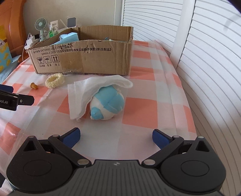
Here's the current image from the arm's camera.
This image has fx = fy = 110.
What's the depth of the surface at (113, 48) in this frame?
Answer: Roughly 188 mm
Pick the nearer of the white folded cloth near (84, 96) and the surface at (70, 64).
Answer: The white folded cloth near (84, 96)
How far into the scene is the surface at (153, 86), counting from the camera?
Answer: Roughly 219 mm
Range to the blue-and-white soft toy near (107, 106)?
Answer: Roughly 137 mm
